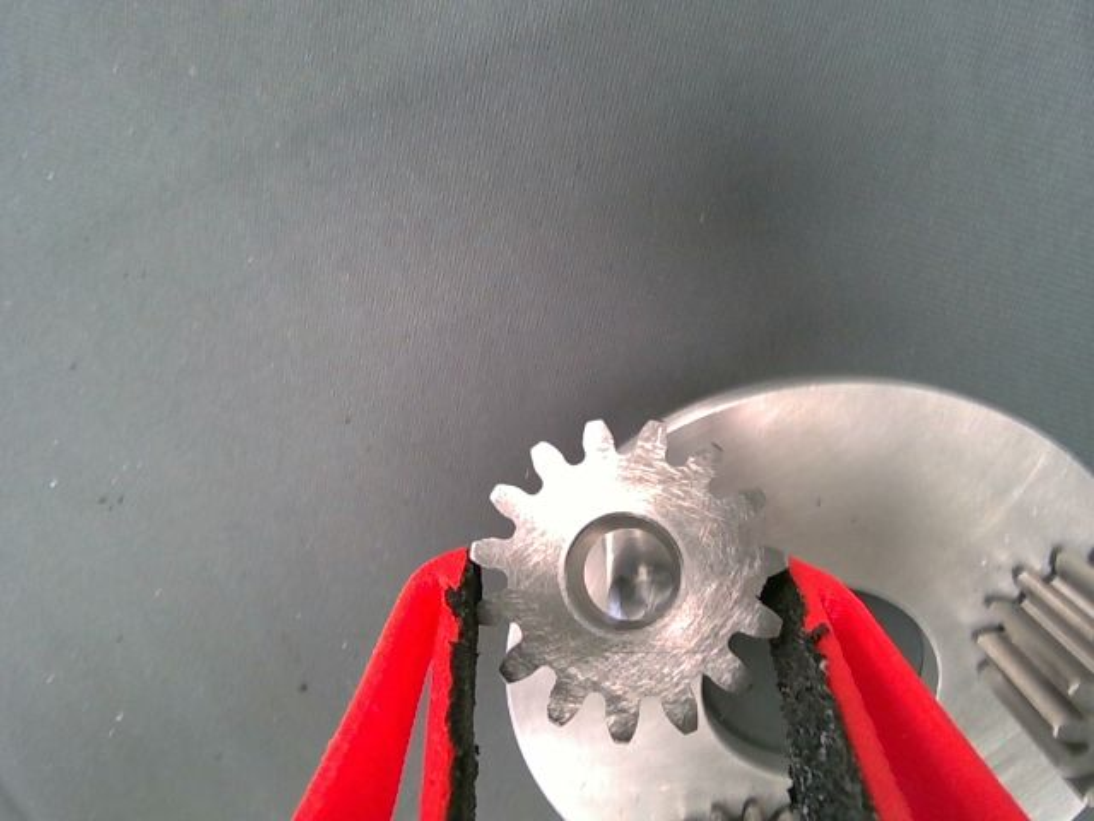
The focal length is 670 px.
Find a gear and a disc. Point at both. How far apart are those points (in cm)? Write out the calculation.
Gear: at (684, 643), depth ~ 8.4 cm
Disc: at (888, 481), depth ~ 12.7 cm
Difference in the image plane ~ 5.0 cm
Depth difference = 12.7 - 8.4 = 4.3 cm
Distance = sqrt(difference in the image plane**2 + depth difference**2) = sqrt(5.0**2 + 4.3**2) = 6.6 cm
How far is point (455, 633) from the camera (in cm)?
7.8
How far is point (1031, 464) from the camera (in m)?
0.12
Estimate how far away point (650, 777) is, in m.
0.15
